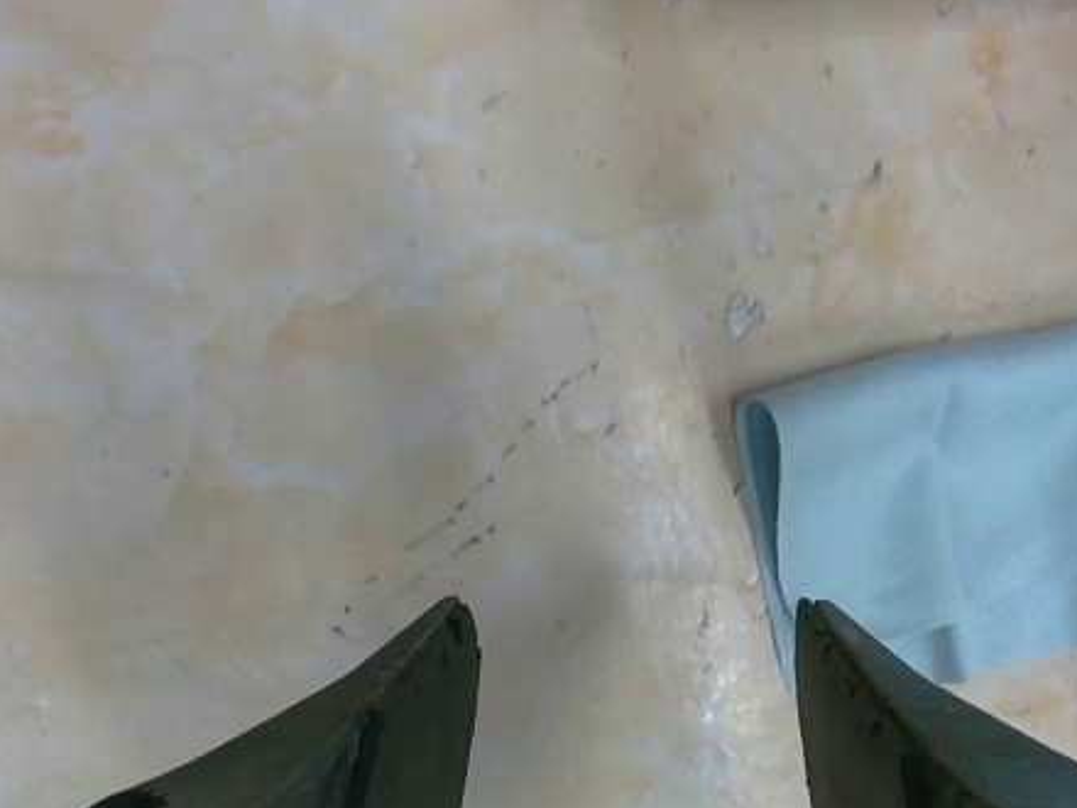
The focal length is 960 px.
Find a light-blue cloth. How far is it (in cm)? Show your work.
Location: (1007, 500)
Opposite edges: (995, 338), (1045, 655)
Size in pixels = √((1045 − 995)² + (655 − 338)²) = 321 px
Real size ≈ 7.2 cm
Depth = focal length × real size / size in pixels = 960 × 7.2 / 321 = 21.5 cm
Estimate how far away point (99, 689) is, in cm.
15.4
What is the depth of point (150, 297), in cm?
15.5
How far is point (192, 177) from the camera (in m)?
0.16
